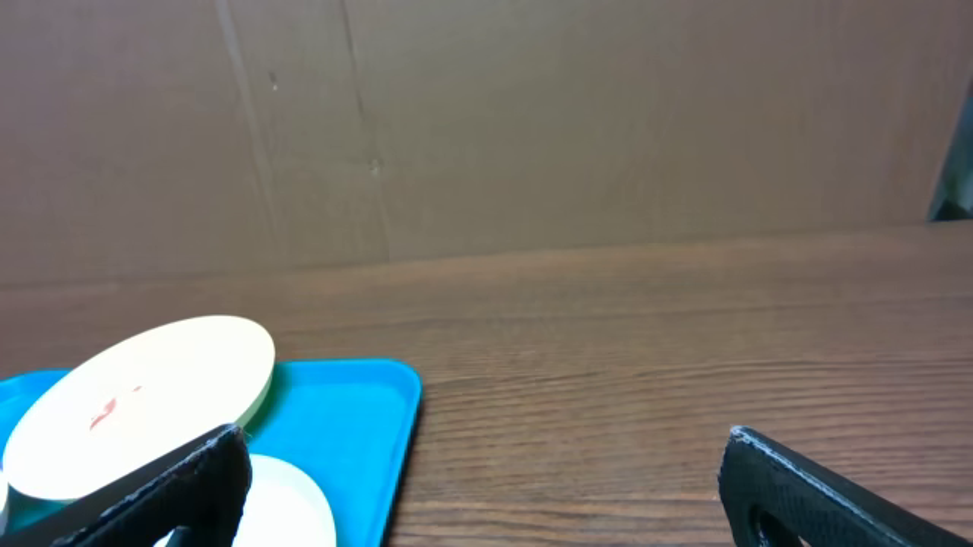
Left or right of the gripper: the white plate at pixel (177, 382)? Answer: Left
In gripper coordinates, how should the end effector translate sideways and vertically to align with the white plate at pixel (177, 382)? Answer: Left 26.3 cm and down 18.9 cm
